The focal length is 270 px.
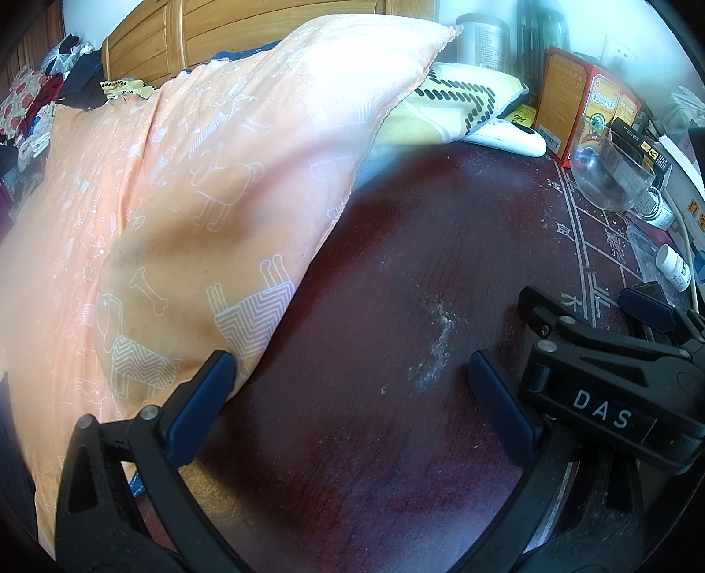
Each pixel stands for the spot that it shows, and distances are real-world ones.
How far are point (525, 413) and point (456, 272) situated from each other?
0.329 feet

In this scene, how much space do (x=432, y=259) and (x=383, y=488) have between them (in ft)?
0.416

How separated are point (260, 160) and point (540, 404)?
0.157 metres

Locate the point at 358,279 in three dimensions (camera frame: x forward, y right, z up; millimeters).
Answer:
(152, 7, 7)

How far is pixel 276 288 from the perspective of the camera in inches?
4.68

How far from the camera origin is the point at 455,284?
0.484ft

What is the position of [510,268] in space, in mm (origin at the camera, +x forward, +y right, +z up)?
(152, 106, 15)

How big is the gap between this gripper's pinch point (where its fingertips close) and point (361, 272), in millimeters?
52

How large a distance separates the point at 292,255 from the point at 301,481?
103 mm

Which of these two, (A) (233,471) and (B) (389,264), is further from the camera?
(B) (389,264)

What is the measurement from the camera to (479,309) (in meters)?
0.138

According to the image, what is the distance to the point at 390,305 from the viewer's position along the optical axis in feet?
0.467

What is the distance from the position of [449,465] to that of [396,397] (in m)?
0.042

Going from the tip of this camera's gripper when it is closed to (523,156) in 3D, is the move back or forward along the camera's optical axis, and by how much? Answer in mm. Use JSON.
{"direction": "forward", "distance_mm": 99}

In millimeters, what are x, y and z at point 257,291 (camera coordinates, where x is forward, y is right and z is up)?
(117, -40, 0)

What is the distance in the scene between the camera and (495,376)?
0.295ft

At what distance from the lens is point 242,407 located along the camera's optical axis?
116mm

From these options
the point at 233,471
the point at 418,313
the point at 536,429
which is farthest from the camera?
the point at 418,313

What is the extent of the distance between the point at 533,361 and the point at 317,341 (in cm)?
9.8

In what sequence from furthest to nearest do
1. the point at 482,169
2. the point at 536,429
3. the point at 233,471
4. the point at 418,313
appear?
1. the point at 482,169
2. the point at 418,313
3. the point at 233,471
4. the point at 536,429

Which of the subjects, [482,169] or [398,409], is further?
[482,169]

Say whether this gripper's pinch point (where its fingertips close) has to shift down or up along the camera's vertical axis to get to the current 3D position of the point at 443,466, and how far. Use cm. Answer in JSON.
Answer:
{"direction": "down", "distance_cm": 4.3}

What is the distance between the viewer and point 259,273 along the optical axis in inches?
4.64

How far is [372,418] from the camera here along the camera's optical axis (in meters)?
0.113

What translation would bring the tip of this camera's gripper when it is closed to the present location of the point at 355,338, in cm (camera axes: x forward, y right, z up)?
(0.3, 0.5, 1.1)

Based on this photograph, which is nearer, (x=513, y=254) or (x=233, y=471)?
(x=233, y=471)

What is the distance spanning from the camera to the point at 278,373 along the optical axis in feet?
0.410
